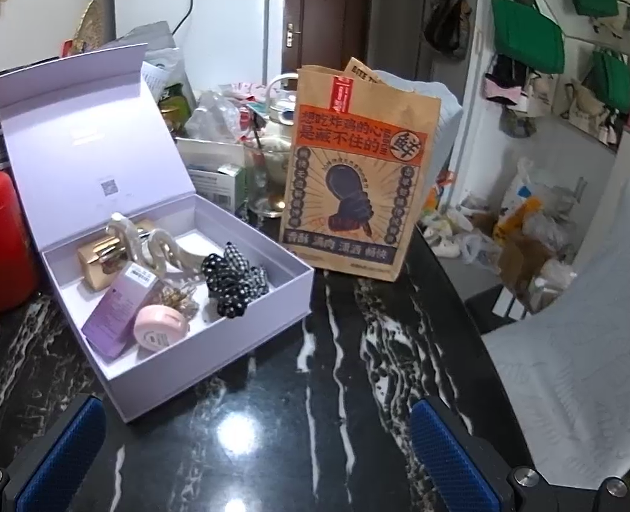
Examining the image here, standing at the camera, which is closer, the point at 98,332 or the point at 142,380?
the point at 142,380

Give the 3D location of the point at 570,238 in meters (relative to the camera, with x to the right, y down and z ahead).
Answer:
(1.392, -0.126, 1.665)

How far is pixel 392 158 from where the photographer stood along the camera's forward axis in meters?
0.385

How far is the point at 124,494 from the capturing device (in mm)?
208

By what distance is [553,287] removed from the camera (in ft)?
4.572

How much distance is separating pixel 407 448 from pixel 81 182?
462 millimetres

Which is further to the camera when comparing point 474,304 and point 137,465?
point 474,304

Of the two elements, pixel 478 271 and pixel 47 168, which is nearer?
pixel 47 168

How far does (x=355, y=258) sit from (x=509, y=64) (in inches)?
72.56

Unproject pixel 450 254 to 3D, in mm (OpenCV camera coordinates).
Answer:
(741, -18, 1935)

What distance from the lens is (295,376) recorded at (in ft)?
1.087

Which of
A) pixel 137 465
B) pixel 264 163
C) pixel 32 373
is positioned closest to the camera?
pixel 137 465

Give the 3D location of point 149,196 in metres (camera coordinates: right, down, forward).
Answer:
(-0.210, -0.080, 0.441)

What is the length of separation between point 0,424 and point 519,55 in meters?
2.165

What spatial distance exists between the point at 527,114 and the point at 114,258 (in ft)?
7.020

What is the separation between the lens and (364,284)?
1.506ft

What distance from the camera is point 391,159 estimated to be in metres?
0.386

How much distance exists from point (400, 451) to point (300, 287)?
0.183 meters

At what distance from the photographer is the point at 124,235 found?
36.5cm

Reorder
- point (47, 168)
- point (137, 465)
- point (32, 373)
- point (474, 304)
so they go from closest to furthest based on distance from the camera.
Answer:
1. point (137, 465)
2. point (32, 373)
3. point (47, 168)
4. point (474, 304)

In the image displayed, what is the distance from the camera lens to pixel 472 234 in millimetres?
2018

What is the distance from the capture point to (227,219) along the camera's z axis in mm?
449

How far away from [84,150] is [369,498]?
19.46 inches
